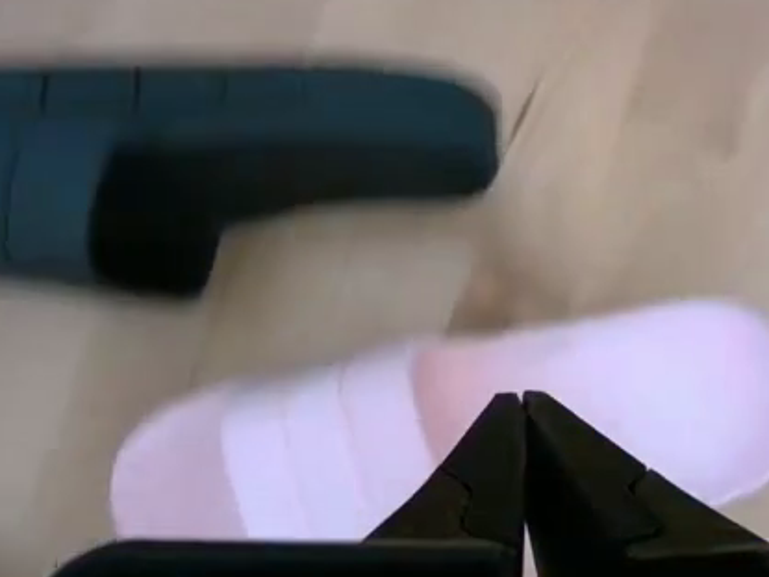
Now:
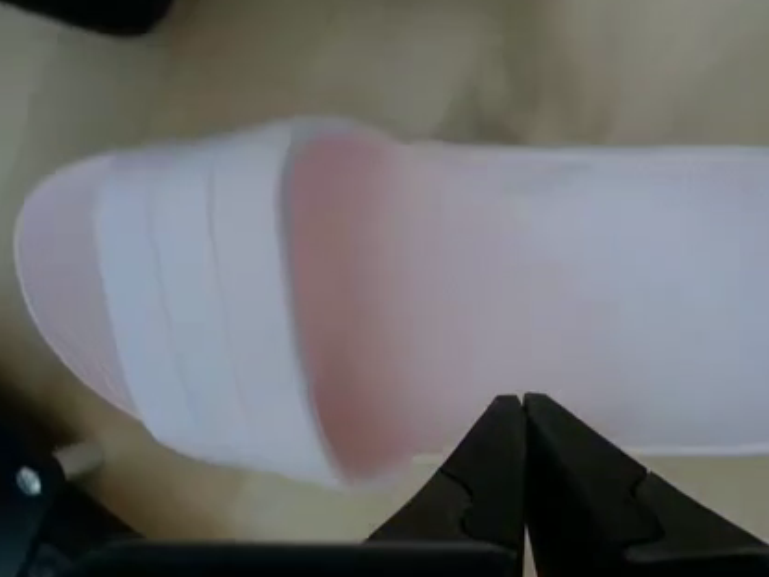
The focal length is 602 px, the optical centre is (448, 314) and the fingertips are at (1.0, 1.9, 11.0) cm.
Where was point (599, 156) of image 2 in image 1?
[584, 327]
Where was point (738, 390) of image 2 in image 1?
[704, 458]
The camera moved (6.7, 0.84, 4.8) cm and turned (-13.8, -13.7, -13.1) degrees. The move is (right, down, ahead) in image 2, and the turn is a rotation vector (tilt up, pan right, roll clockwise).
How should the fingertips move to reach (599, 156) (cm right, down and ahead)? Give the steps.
Match in image 1: (584, 327)
Lens distortion: small
Corrected for the turn = (584, 327) rotated by (13.8, 13.7, 13.1) degrees = (761, 227)
Disparity in x = 761 - 599 = 162 px
Pixels from centre = 761 - 448 = 313 px
Depth = (focal length * move right - pixels from centre * move ahead) / disparity = (602 * 6.7 - 313 * 4.8) / 162 = (4033.4 - 1502.4) / 162 = 2531 / 162 = 15.6 cm
Right of the camera = (x - centre x) * depth / focal length = (599 - 448) * 15.6 / 602 = 3.9 cm
Down from the camera = (y - centre y) * depth / focal length = (156 - 314) * 15.6 / 602 = -4.1 cm
Offset = (right, down, depth) - fingertips = (3.9, -4.1, 15.6) - (1.0, 1.9, 11.0) = (2.9, -6.0, 4.6) cm
Between the fingers? no
